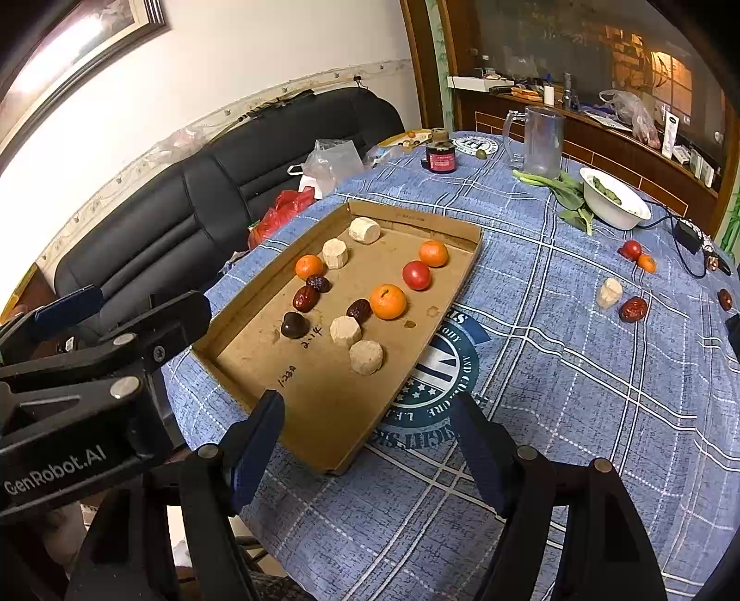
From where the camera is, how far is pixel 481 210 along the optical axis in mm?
359

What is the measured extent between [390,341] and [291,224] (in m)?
0.278

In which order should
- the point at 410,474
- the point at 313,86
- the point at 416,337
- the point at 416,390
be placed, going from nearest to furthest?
the point at 410,474 < the point at 416,390 < the point at 416,337 < the point at 313,86

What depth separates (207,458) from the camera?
66 millimetres

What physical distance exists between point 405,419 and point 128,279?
1.183m

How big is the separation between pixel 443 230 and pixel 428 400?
8.38 inches

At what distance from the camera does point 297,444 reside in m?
0.220

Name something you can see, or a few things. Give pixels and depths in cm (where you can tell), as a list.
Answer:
- clear plastic pitcher [541,140]
- white bowl [615,211]
- red date [632,309]
- pale chunk [610,292]
- blue plaid tablecloth [577,393]: 19.9 cm

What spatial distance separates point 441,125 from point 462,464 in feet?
5.546

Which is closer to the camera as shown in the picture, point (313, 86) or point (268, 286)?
point (268, 286)

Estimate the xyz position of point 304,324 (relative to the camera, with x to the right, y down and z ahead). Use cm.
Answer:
(-6.3, 0.5, 28.6)

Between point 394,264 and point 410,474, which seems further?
point 394,264

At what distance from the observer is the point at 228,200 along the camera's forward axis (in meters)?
0.955

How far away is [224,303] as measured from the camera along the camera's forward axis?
0.340 m

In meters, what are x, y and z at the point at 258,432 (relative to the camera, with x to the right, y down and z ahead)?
(-0.034, 0.036, 0.081)

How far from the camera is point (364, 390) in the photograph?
243mm

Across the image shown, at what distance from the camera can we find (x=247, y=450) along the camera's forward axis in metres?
0.072

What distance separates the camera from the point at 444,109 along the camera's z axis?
122.0 centimetres
